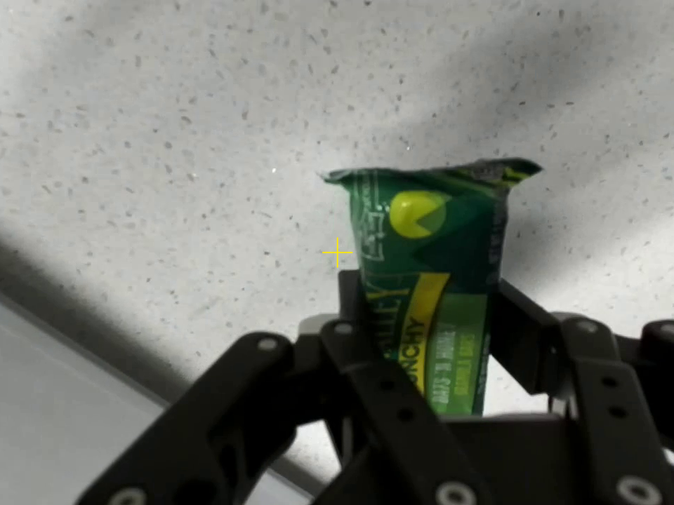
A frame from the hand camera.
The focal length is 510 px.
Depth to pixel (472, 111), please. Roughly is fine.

204 mm

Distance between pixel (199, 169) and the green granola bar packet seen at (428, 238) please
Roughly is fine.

106 mm

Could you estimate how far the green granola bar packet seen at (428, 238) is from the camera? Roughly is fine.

131 mm

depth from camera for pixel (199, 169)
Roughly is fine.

198 mm

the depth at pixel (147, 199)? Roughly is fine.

201 mm

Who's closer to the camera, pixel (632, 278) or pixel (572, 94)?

pixel (572, 94)

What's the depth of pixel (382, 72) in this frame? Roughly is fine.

190 mm

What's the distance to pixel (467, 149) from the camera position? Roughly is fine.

213 mm

